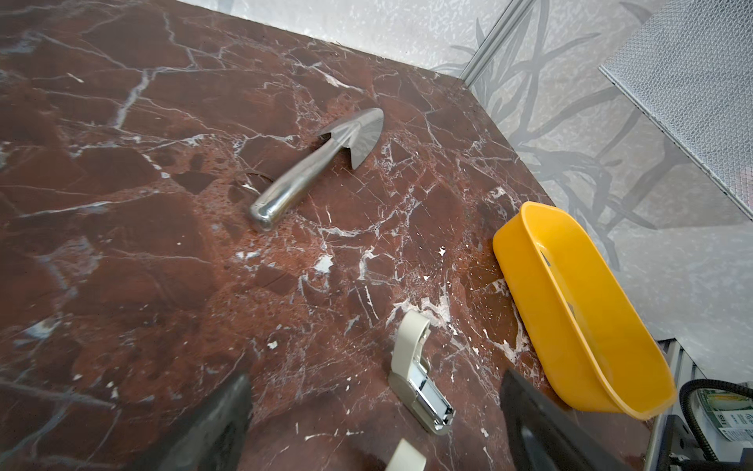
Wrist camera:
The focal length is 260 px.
To place the shiny metal trowel near (354, 133) at the yellow tray near (605, 327), the robot would have to move it horizontally to the right in the image.
best vertical move in the frame to get closer to the shiny metal trowel near (354, 133): up
